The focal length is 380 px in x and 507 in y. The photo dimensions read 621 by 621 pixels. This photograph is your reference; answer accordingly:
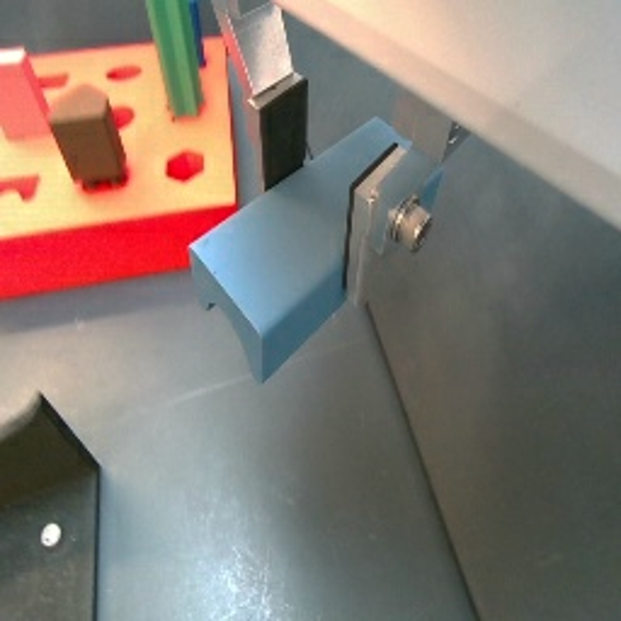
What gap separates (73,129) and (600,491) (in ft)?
1.185

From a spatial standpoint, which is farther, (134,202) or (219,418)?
(134,202)

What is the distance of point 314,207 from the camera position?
0.150 m

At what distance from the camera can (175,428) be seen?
0.265 metres

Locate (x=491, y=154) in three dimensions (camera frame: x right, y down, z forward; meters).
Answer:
(0.127, -0.079, 0.253)

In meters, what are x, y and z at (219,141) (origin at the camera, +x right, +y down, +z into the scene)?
(-0.076, -0.114, 0.341)

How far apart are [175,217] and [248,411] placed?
5.12 inches

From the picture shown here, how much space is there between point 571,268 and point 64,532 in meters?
0.314

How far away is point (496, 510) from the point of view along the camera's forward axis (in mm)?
208

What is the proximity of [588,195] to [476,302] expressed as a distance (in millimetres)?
191

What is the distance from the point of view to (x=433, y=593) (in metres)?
0.217

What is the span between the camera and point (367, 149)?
0.561 feet

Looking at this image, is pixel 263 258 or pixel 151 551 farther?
pixel 151 551

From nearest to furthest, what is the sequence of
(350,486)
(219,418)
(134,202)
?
1. (350,486)
2. (219,418)
3. (134,202)

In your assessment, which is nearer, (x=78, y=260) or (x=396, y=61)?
(x=396, y=61)

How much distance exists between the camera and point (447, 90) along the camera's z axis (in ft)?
0.230

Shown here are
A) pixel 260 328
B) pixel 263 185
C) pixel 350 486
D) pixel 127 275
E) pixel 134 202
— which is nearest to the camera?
pixel 260 328

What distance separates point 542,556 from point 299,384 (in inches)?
6.41

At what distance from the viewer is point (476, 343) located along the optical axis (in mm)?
235

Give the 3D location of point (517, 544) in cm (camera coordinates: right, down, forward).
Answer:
(11.3, 9.3, 19.7)

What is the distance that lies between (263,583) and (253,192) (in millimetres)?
269

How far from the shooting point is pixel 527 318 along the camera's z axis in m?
0.216

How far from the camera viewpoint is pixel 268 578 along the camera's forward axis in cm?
22.1
